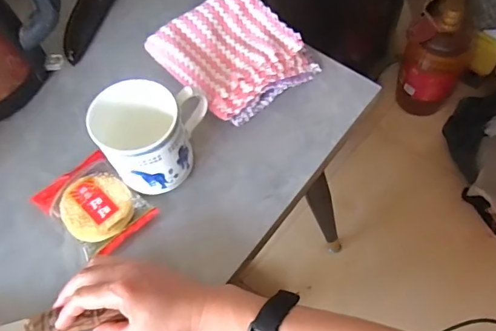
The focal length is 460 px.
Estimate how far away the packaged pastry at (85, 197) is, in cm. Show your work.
Endpoints: (61, 175), (126, 240)
Actual size ≈ 9.9 cm
Size in pixels = sqrt((126 - 61)^2 + (240 - 175)^2) = 92 px
Depth = focal length * actual size / size in pixels = 460 * 9.9 / 92 = 49.5 cm
